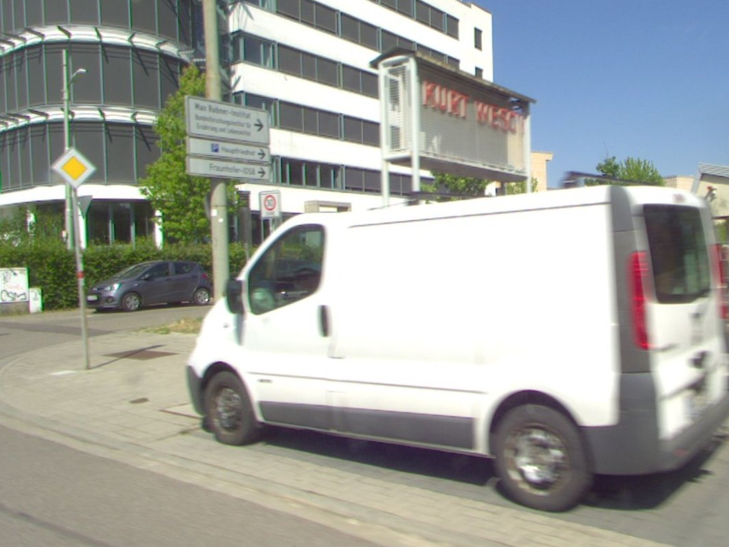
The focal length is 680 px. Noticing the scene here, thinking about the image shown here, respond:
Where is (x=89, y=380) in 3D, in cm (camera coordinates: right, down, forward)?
(-355, 136, 967)

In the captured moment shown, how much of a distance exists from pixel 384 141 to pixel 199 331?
616 cm

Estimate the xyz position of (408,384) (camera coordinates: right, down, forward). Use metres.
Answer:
(0.31, 0.73, 4.68)

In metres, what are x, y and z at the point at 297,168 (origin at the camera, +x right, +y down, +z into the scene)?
(-4.26, -6.64, 46.23)

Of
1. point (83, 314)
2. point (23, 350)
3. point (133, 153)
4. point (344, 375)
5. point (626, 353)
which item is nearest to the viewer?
point (626, 353)

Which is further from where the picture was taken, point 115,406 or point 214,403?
point 115,406

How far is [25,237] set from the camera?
1020 inches

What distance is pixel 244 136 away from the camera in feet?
51.5

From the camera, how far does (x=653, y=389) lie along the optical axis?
5.00 m

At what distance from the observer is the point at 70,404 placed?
26.9ft

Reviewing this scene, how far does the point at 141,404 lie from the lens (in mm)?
7901

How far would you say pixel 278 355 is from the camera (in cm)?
567

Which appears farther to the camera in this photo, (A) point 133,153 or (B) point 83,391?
(A) point 133,153

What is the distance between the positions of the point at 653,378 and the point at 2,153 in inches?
1322

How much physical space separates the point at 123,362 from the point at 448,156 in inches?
263

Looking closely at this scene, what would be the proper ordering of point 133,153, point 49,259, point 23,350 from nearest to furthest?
point 23,350 < point 49,259 < point 133,153

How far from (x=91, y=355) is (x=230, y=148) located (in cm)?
546

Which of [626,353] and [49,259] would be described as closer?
[626,353]

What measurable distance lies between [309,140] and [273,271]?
1474 inches

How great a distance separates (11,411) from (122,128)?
24.8m

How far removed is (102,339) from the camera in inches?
553

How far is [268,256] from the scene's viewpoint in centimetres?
532

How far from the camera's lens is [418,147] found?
12.6 meters
